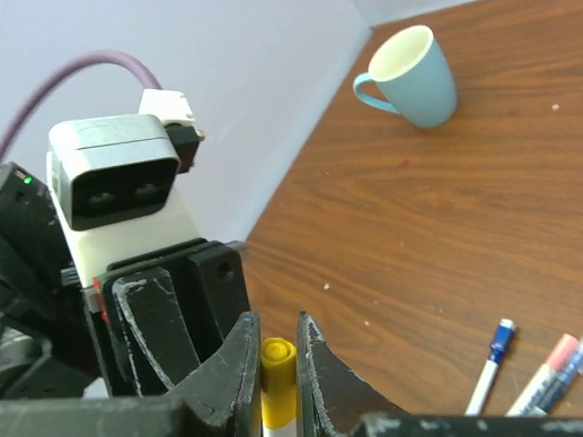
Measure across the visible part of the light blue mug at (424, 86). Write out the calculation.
Real span ≈ 12.4 cm
Edges: (377, 50), (454, 110)
Apparent span = √((454 - 377)² + (110 - 50)²) = 98 px
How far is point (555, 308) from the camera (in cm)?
37.7
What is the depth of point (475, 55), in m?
0.591
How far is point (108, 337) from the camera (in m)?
0.198
